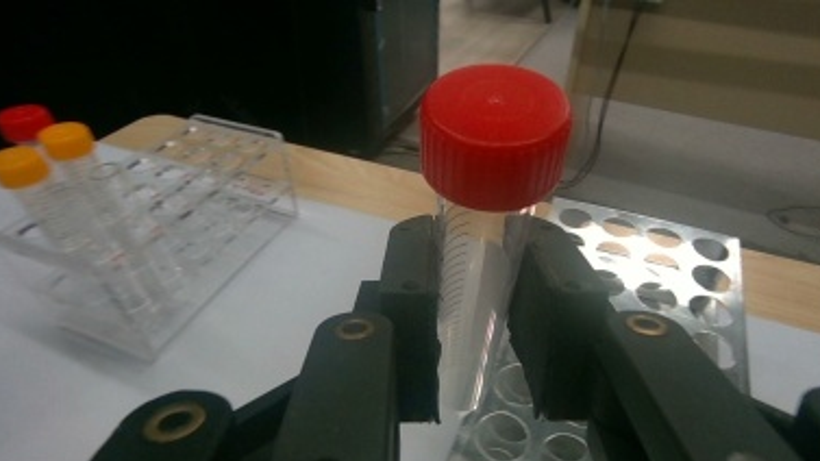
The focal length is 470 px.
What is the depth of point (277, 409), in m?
0.068
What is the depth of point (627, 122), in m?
2.003
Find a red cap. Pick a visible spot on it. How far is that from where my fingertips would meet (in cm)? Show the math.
Where the fingertips would meet: pixel (476, 288), depth ≈ 11.2 cm
Red cap: pixel (494, 109), depth ≈ 6.1 cm
Ahead = object depth - fingertip depth = 6.1 - 11.2 = -5.1 cm
Right of the fingertips ≈ -0.2 cm
Down from the fingertips ≈ -2.6 cm
Straight-line distance = √(ahead² + right² + down²) = √((-5.1)² + (-0.2)² + (-2.6)²) = 5.7 cm
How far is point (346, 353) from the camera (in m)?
0.066
